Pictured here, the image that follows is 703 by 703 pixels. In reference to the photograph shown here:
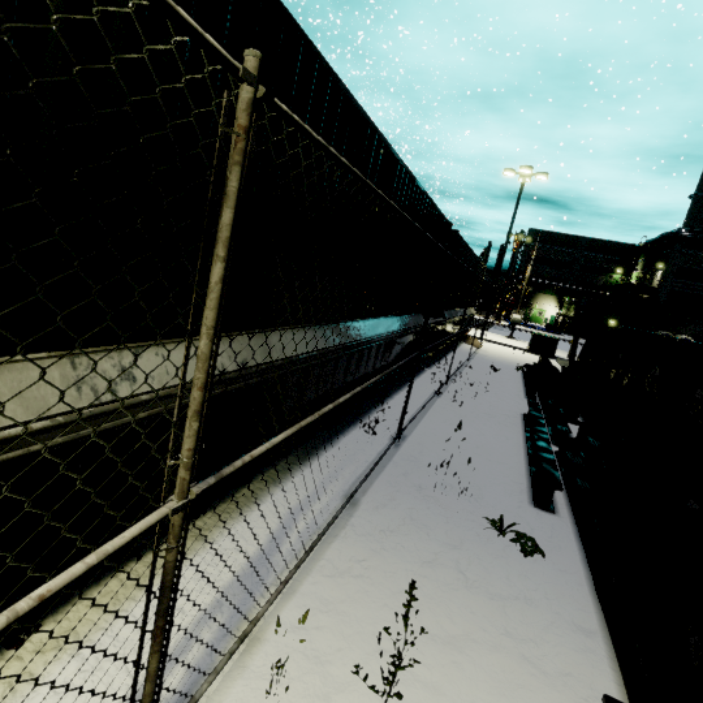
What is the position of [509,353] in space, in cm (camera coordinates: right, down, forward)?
(819, 8, 2178)

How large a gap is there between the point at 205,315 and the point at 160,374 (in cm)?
119

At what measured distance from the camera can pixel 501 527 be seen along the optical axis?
4.83 m

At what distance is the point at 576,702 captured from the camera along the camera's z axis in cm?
299

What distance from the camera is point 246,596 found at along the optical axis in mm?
3078

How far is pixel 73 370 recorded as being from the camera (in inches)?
80.1

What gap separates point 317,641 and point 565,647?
201cm

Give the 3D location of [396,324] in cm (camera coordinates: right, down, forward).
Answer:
(83, -50, 774)

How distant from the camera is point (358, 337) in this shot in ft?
18.8

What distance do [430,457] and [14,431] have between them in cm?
557

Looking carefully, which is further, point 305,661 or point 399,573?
point 399,573

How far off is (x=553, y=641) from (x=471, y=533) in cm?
133

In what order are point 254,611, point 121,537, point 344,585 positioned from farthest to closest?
1. point 344,585
2. point 254,611
3. point 121,537

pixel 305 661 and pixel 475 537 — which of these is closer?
pixel 305 661

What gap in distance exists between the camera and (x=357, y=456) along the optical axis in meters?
5.69

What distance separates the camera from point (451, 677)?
2941mm

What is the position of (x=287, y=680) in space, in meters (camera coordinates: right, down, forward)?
(-0.40, 2.02, 2.65)

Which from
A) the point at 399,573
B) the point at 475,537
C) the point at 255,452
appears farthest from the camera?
the point at 475,537

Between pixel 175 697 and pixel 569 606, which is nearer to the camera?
pixel 175 697

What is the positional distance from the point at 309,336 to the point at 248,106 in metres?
3.12

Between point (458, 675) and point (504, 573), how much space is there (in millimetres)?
1400

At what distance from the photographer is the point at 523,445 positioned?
8001 millimetres

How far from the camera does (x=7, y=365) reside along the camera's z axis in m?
1.78
